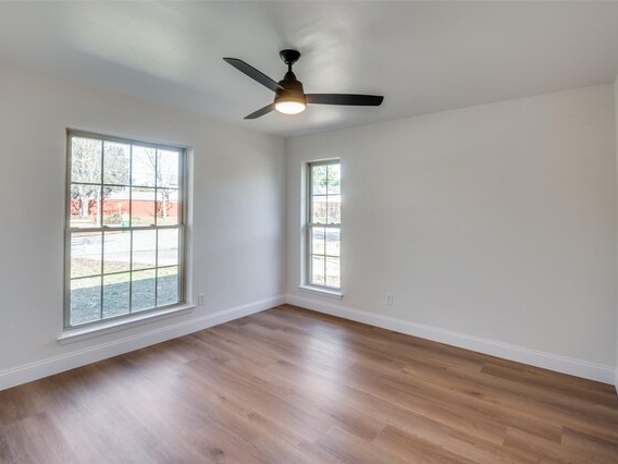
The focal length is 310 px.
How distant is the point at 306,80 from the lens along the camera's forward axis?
260 cm

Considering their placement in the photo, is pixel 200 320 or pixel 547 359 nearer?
pixel 547 359

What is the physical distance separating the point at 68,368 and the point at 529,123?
15.4 ft

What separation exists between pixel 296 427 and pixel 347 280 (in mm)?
2321

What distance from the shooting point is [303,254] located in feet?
15.5

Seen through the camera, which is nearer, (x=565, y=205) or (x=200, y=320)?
(x=565, y=205)

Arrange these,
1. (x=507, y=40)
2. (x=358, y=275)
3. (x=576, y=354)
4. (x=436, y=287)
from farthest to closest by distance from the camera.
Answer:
1. (x=358, y=275)
2. (x=436, y=287)
3. (x=576, y=354)
4. (x=507, y=40)

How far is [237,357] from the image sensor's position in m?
3.06

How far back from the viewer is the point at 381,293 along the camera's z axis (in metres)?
3.88

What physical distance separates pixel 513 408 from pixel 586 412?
500mm

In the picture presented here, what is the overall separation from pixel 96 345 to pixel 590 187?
462 centimetres

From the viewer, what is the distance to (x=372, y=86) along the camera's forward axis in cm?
272

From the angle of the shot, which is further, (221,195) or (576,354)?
(221,195)

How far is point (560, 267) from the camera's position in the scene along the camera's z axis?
8.89 ft

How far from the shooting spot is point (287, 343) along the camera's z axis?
338 cm

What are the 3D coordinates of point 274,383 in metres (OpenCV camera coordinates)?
(-0.28, 1.25, 2.58)

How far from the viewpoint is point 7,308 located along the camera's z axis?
8.27 ft

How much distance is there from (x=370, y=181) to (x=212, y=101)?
6.62ft

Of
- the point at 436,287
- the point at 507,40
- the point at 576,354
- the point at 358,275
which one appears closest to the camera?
the point at 507,40

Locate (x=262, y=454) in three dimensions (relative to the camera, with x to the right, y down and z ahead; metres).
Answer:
(-0.27, 1.29, 1.82)

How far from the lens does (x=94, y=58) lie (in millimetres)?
2342

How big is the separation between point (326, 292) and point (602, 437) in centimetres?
298

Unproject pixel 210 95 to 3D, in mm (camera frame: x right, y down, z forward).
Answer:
(-940, -1312, 3031)
